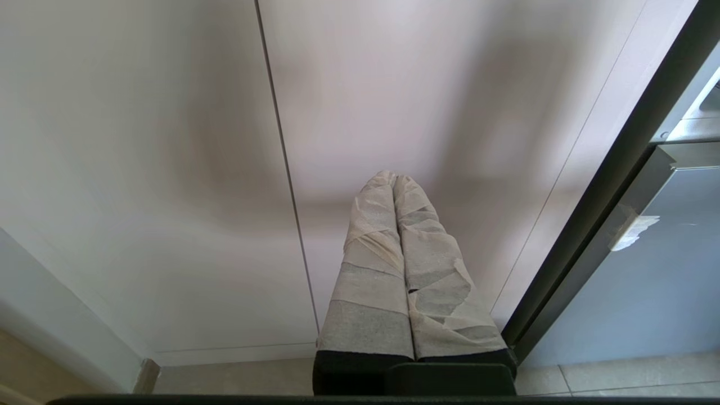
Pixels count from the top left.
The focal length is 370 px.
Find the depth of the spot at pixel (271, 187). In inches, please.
23.1 in.
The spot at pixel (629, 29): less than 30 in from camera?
Yes.
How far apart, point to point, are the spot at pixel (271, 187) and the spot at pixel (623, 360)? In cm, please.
116.3 cm.
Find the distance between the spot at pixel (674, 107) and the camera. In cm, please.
51.5 cm.
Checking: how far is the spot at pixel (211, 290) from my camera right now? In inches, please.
30.9 in.
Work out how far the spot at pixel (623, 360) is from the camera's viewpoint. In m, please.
1.077 m.
